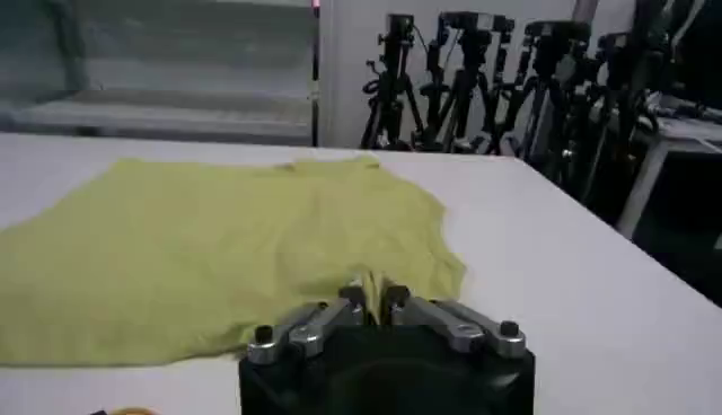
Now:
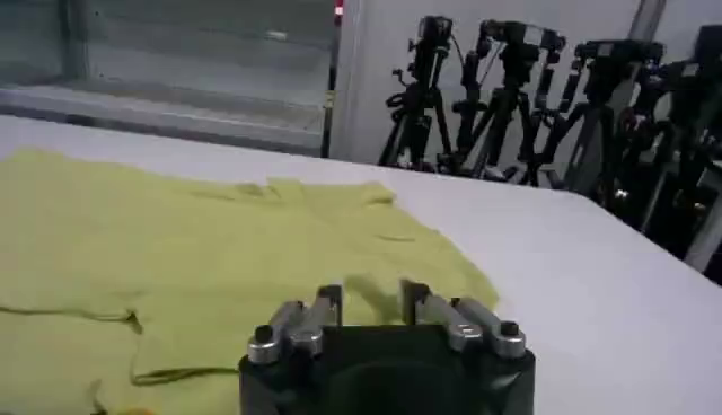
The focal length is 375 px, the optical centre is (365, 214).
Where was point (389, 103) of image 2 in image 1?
[366, 89]
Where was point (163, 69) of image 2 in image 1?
[157, 76]
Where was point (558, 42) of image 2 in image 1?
[509, 24]
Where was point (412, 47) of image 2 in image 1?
[381, 41]
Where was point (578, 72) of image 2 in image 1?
[529, 49]
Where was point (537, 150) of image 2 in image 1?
[498, 121]
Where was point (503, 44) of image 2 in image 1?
[460, 31]
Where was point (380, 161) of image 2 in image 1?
[362, 144]
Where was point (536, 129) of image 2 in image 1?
[496, 102]
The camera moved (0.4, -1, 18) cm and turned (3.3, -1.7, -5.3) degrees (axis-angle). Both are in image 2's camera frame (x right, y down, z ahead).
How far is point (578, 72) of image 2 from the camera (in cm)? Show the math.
In image 1: (529, 49)
Lens distortion: small
Corrected for the turn = (529, 49) rotated by (-3.3, 1.7, 5.3) degrees = (552, 88)
Parallax in x = 552 - 578 = -26 px
Pixels from centre = 552 - 365 = 187 px
Depth = (focal length × move right - pixels from centre × move ahead) / parallax = (375 × 0.4 - 187 × 18) / (-26) = (150 - 3366) / (-26) = -3216 / (-26) = 123.7 cm
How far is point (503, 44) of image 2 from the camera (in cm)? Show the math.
In image 1: (460, 31)
Lens distortion: small
Corrected for the turn = (460, 31) rotated by (-3.3, 1.7, 5.3) degrees = (485, 65)
Parallax in y = 65 - 44 = 21 px
Pixels from centre = 65 - 214 = -149 px
Depth = (focal length × move down - pixels from centre × move ahead) / parallax = (375 × (-1) - (-149) × 18) / 21 = (-375 - (-2682)) / 21 = 2307 / 21 = 109.9 cm
